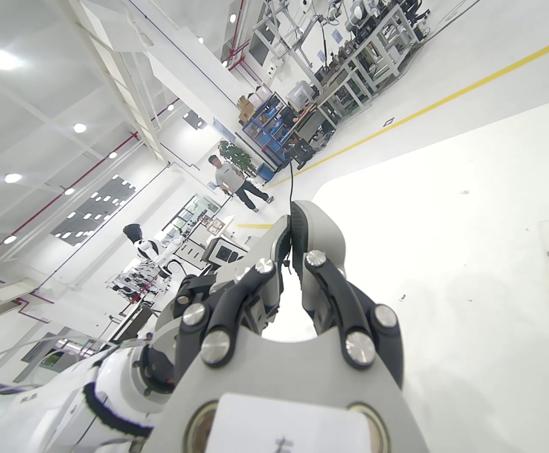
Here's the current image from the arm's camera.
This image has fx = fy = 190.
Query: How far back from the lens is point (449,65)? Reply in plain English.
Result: I'd say 2.2 meters.
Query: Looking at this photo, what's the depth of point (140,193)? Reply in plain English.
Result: Point (140,193) sits about 6.0 meters away.
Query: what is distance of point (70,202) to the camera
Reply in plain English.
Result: It's about 5.4 meters away.
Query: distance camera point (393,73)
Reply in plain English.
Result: It's 3.1 meters away.
